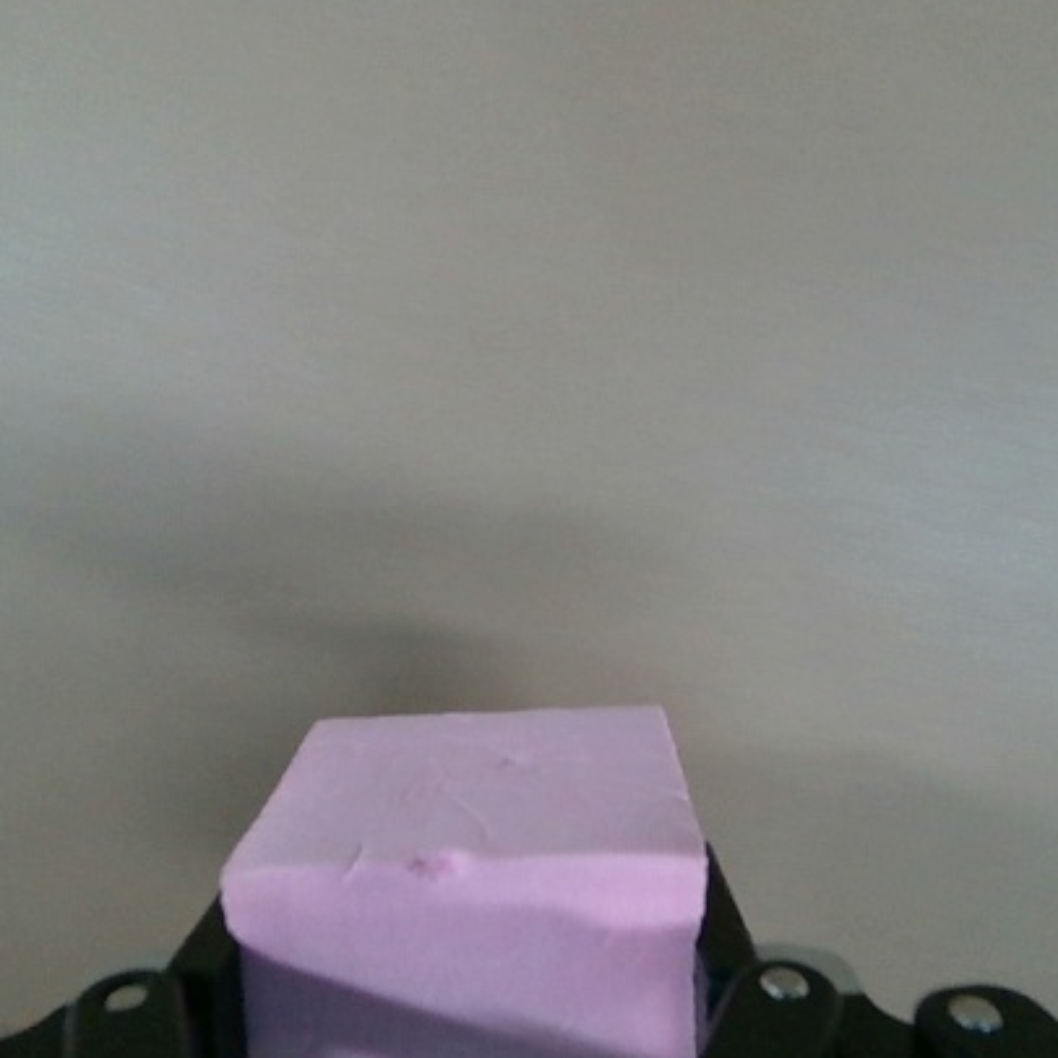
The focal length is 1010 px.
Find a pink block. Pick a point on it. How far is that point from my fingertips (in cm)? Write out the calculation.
Where the fingertips would meet: at (481, 879), depth ≈ 16.4 cm
Pink block: at (465, 892), depth ≈ 11.5 cm
Forward = object depth - fingertip depth = 11.5 - 16.4 = -4.9 cm
Right of the fingertips ≈ 0.1 cm
Down from the fingertips ≈ -1.6 cm
Distance = sqrt(forward^2 + right^2 + down^2) = sqrt((-4.9)^2 + 0.1^2 + (-1.6)^2) = 5.2 cm
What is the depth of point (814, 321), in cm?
27.3
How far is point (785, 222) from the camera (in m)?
0.27
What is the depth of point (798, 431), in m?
0.27
